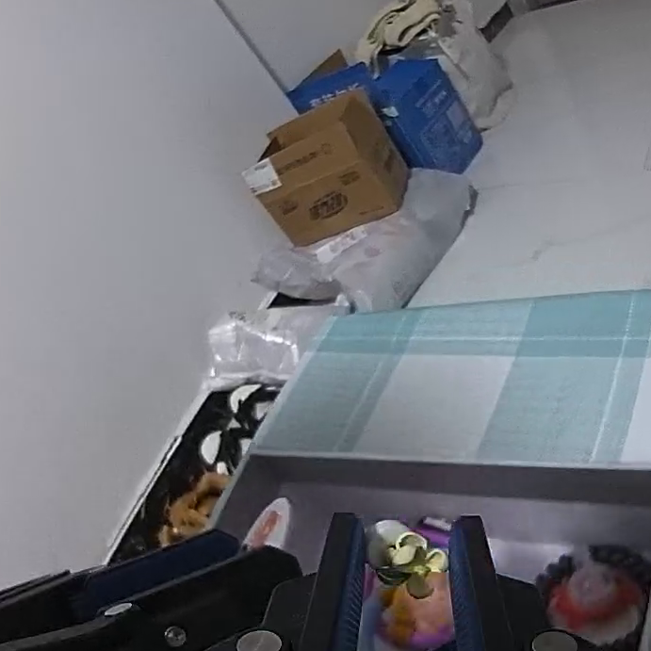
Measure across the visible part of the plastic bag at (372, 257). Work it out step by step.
Physical size: about 41.7 cm
Endpoints: (303, 297), (474, 200)
Apparent size = sqrt((474 - 303)^2 + (297 - 200)^2) = 197 px
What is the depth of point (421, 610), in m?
0.199
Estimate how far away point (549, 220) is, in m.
1.081
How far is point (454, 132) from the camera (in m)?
1.307
